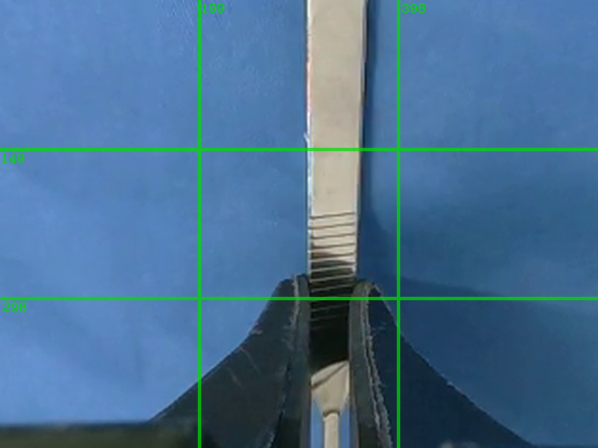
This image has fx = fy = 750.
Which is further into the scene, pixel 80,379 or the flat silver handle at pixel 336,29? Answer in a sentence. Pixel 80,379 is further away.
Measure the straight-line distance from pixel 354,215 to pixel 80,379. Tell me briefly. Close to 86 millimetres.
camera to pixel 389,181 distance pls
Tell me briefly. Roughly 142 millimetres.
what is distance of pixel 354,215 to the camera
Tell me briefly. Roughly 142 millimetres.
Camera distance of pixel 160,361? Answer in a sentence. Pixel 160,361 sits about 175 millimetres away.
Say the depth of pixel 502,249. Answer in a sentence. The camera is 139 millimetres from pixel 502,249.
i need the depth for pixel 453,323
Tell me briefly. Close to 147 millimetres.
